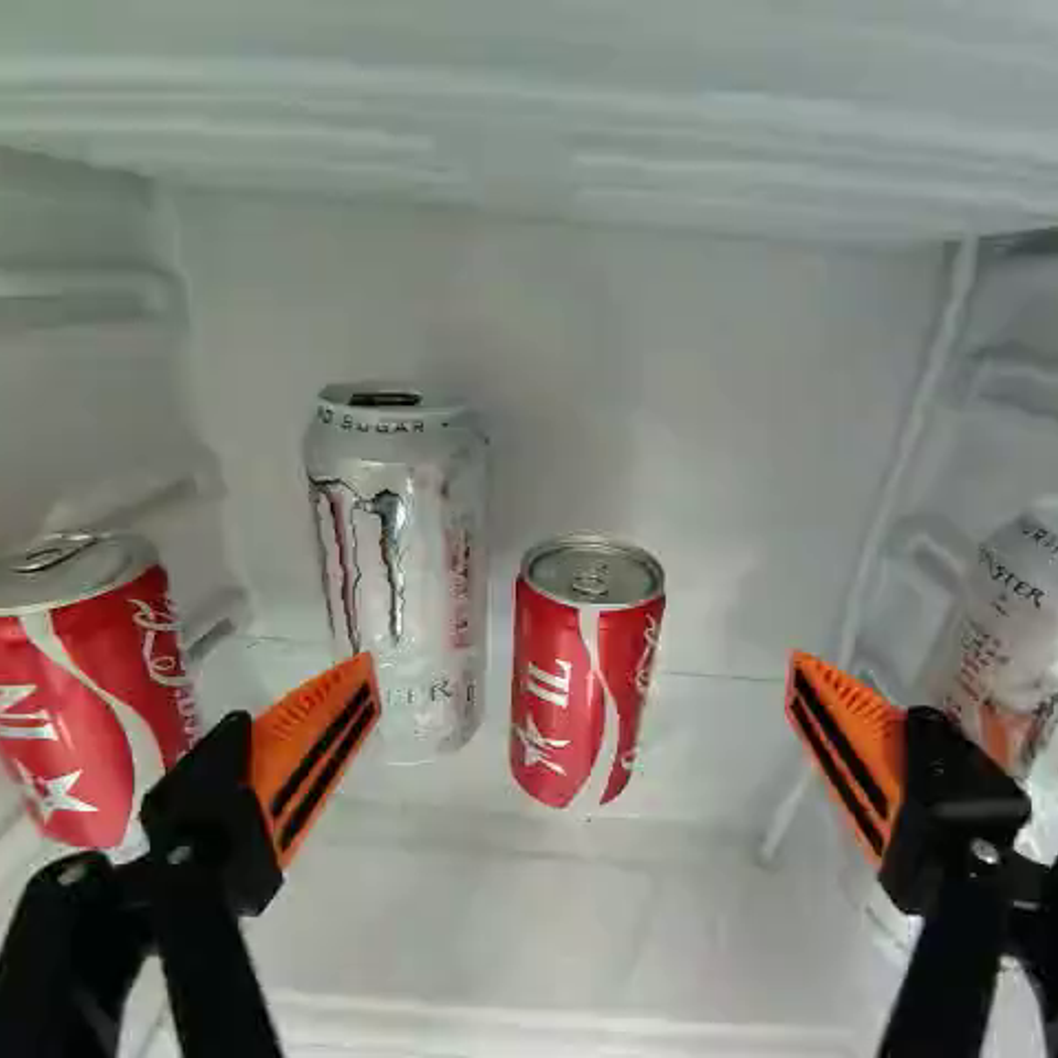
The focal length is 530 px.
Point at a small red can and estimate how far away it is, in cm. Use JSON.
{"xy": [589, 673], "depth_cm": 18.7}
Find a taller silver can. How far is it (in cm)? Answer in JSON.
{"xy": [397, 574], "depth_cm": 18.7}
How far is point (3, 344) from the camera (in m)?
0.17
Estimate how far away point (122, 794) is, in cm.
17.7
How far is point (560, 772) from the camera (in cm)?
20.7
